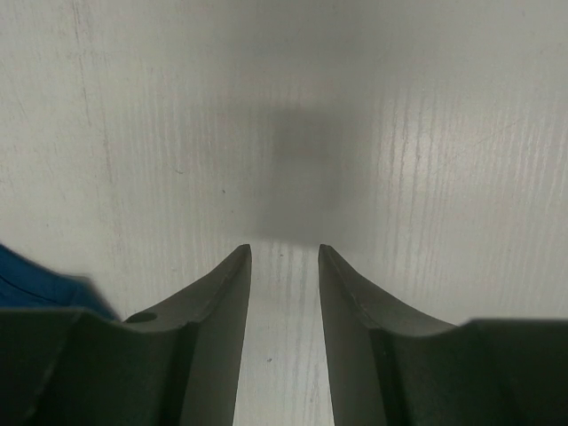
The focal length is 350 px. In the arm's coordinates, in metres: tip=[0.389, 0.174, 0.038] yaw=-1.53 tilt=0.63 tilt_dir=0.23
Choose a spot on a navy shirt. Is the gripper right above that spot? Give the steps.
Navy shirt: at (35, 286)
Where the gripper would land: (289, 238)
Error right in the image ≈ -0.153 m
Error up in the image ≈ -0.036 m
Image right, in the arm's axes = (cos(yaw), sin(yaw)) = (cos(-1.53), sin(-1.53)) = (0.041, -0.999)
Image up, in the arm's axes = (-sin(yaw), cos(yaw)) = (0.999, 0.041)
Move = error right × image right + error up × image up = -0.153 × (0.041, -0.999) + (-0.036) × (0.999, 0.041) = (-0.042, 0.151) m
New position = tip + move = (0.389, 0.174) + (-0.042, 0.151) = (0.347, 0.325) m
Length of the move = √((-0.042)² + 0.151²) = 0.157 m
Lined up (within 0.02 m)? 0.157 ≥ 0.02, so no
